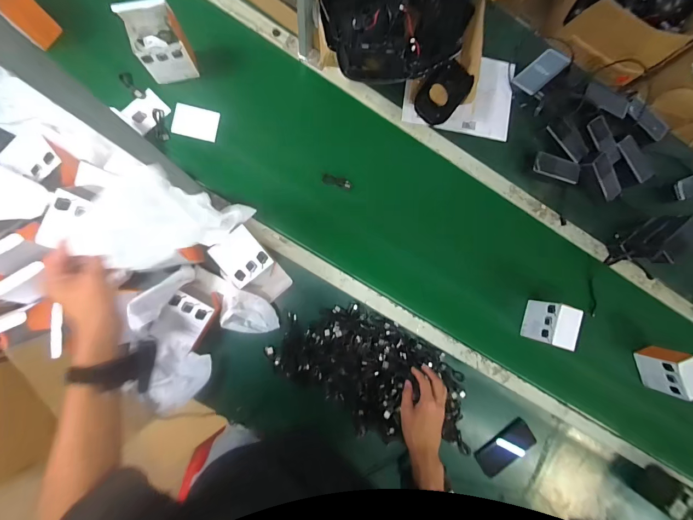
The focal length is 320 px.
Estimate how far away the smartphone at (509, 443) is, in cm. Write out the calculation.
Edges: (481, 469), (530, 428)
True size across the view: about 16.7 cm
Size in pixels = sqrt((530 - 481)^2 + (469 - 428)^2) = 64 px
Distance from the camera = focal length * true size / size in pixels = 320 * 16.7 / 64 = 83.5 cm
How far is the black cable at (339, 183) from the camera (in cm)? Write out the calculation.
Edges: (322, 176), (352, 186)
True size across the view: about 8.2 cm
Size in pixels = sqrt((352 - 322)^2 + (186 - 176)^2) = 32 px
Distance from the camera = focal length * true size / size in pixels = 320 * 8.2 / 32 = 82.0 cm
